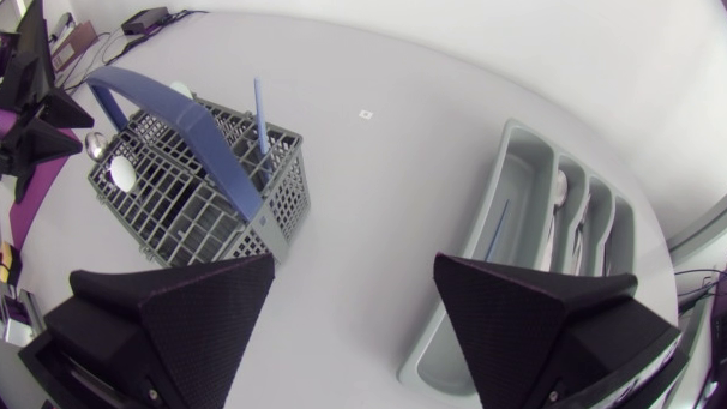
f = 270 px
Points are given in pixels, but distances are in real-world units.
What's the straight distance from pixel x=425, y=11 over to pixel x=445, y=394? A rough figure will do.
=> approximately 62 cm
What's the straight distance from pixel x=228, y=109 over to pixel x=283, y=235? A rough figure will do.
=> approximately 13 cm
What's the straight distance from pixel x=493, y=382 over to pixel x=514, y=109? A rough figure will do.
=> approximately 50 cm
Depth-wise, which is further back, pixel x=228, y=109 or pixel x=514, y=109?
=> pixel x=514, y=109
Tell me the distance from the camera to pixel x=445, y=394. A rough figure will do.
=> approximately 20 cm
